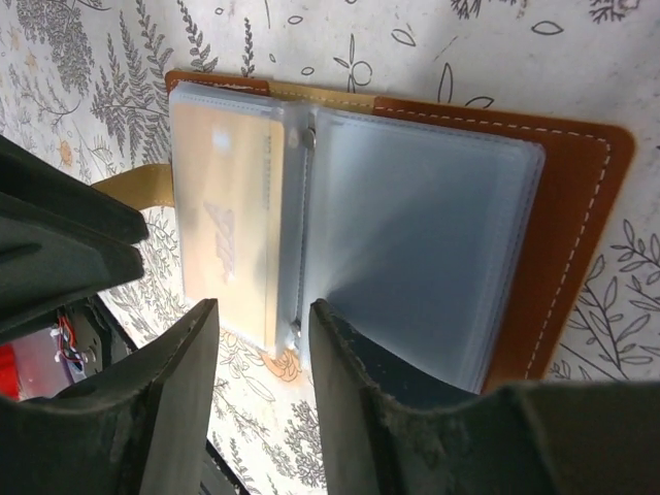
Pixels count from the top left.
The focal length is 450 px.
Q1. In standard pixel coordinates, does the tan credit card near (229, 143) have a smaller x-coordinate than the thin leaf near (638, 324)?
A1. yes

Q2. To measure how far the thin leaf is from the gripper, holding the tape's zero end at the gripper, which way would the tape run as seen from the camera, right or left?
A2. right

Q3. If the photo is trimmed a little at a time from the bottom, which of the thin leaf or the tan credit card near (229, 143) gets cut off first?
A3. the thin leaf

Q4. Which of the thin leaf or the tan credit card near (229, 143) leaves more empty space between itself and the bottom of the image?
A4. the tan credit card

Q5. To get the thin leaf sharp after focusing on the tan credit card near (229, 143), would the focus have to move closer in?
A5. yes

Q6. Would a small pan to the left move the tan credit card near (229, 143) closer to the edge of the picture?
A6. no

